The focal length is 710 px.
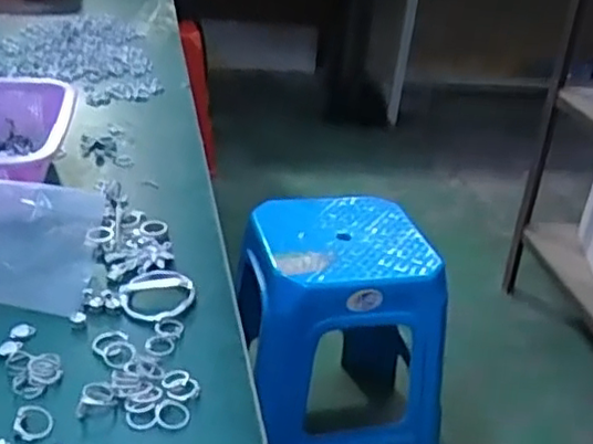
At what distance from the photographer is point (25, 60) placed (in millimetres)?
1104

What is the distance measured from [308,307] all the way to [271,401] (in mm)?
173

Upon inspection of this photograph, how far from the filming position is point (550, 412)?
1.391m

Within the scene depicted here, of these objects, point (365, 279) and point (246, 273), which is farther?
point (246, 273)

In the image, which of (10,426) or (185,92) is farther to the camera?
(185,92)

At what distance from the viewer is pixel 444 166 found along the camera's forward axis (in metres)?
2.766

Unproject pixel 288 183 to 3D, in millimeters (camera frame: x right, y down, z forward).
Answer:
(-26, -119, 2191)

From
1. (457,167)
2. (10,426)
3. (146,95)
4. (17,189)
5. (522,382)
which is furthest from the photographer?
(457,167)

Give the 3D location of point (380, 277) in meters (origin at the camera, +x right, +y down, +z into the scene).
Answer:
(0.127, 0.085, 1.071)

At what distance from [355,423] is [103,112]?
0.859 metres

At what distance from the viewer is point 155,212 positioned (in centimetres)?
70.7

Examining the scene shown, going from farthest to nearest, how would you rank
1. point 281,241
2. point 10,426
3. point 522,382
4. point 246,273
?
1. point 522,382
2. point 246,273
3. point 281,241
4. point 10,426

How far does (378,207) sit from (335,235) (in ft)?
0.493

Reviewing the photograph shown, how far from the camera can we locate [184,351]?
53.0 cm

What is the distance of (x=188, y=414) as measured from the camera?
47.2 cm

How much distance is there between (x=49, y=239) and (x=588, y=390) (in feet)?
3.923

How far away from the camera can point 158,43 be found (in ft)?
4.057

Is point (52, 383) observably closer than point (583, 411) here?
Yes

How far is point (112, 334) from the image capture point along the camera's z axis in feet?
1.777

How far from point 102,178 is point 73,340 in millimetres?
277

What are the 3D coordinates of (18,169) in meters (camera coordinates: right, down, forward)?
(-0.245, -0.046, 0.629)

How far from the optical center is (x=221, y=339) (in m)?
0.540

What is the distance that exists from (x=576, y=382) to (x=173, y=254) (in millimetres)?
1124
